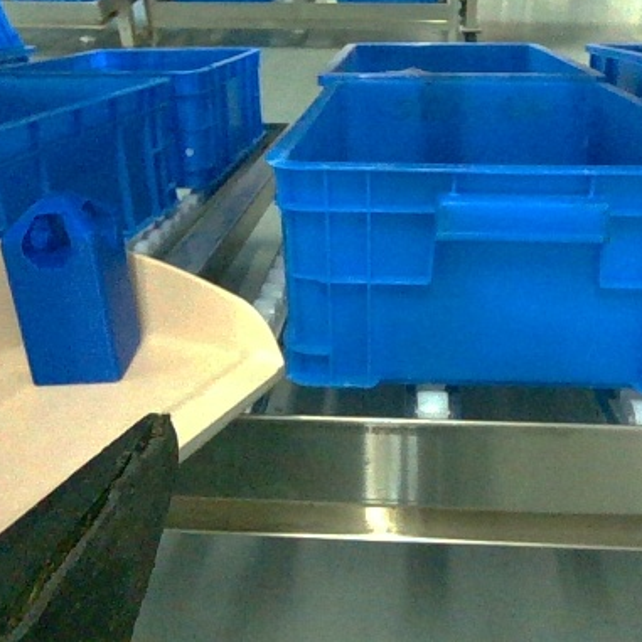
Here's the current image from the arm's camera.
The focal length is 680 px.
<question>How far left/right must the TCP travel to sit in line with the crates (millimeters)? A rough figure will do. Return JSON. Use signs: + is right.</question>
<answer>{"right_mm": 74}</answer>
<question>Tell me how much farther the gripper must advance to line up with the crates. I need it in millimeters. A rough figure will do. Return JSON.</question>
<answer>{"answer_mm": 283}</answer>
